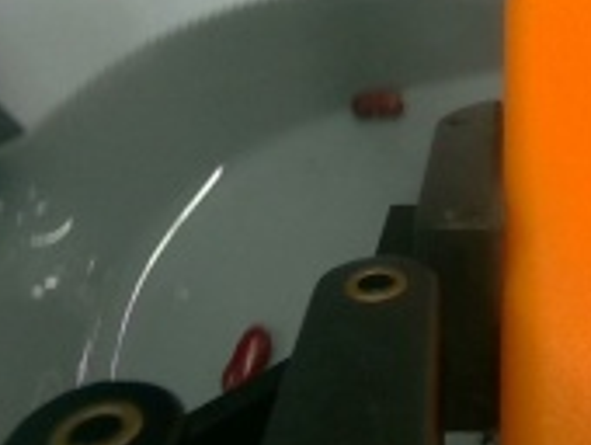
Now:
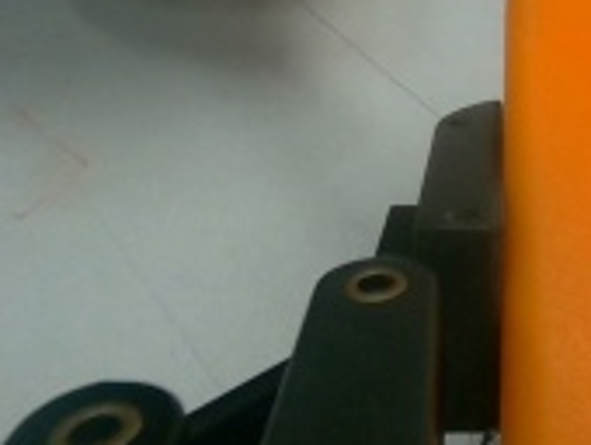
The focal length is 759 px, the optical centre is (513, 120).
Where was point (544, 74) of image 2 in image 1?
moved
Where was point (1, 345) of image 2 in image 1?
out of view
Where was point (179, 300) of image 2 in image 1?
out of view
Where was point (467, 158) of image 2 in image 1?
on the gripper
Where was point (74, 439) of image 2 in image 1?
on the gripper
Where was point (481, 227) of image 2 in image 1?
on the gripper
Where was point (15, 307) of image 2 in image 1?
out of view
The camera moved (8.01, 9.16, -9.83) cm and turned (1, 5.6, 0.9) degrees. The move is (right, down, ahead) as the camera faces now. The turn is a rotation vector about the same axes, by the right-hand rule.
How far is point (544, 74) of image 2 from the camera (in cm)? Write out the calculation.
Match in image 1: it moved, so can't triangulate
Estimated depth ≈ 9.5 cm
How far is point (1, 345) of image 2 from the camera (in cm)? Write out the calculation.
Match in image 1: out of view, so can't triangulate
Estimated depth ≈ 18.9 cm
